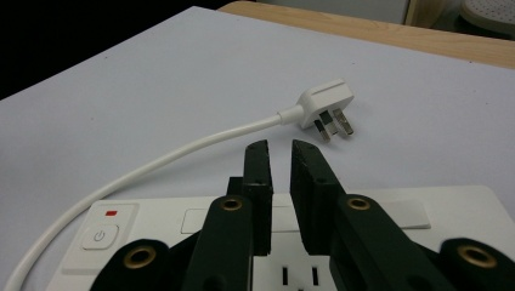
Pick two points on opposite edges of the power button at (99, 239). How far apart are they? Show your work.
Real size ≈ 1.3 cm
Edges: (99, 224), (99, 249)
Size in the image = 249 - 224 = 25 px
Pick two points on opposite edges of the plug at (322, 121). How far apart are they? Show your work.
Real size ≈ 4.1 cm
Edges: (310, 88), (329, 141)
Size in the image = √((329 - 310)² + (141 - 88)²) = 56 px
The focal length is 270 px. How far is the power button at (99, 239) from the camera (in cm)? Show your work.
Depth = focal length × real size / size in the image = 270 × 1.3 / 25 = 14.0 cm
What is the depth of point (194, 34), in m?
0.366
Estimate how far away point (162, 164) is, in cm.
18.1
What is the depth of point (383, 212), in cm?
6.6
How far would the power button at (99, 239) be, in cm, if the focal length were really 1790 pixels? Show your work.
Depth = focal length × real size / size in the image = 1790 × 1.3 / 25 = 93.1 cm
